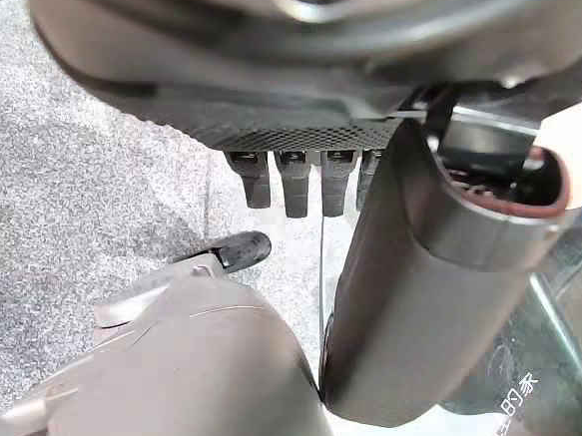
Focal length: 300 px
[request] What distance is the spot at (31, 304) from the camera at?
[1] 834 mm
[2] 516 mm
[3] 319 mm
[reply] [2] 516 mm
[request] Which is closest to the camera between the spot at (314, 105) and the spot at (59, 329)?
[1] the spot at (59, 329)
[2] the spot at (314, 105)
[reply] [2] the spot at (314, 105)
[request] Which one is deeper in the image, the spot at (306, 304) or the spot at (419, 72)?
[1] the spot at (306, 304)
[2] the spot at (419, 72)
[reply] [1] the spot at (306, 304)
